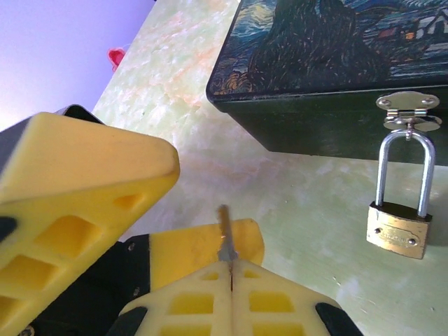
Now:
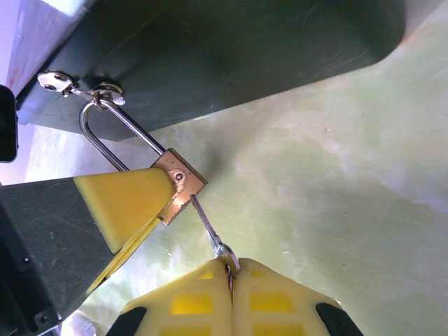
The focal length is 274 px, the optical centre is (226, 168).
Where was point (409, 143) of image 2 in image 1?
out of view
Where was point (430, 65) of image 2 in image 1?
out of view
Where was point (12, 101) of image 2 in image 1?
moved
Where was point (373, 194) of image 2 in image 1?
out of view
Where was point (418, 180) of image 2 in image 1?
out of view
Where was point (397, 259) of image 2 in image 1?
out of view
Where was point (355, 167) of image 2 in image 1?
out of view
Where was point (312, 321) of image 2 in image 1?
on the gripper
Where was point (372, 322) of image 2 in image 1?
out of view
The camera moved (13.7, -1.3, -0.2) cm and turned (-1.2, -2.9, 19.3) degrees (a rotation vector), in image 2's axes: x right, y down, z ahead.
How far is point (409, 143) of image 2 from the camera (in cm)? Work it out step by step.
Match in image 1: out of view, so can't triangulate
Depth ≈ 9.1 cm
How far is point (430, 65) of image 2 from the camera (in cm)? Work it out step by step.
Match in image 1: out of view, so can't triangulate
Depth ≈ 8.9 cm
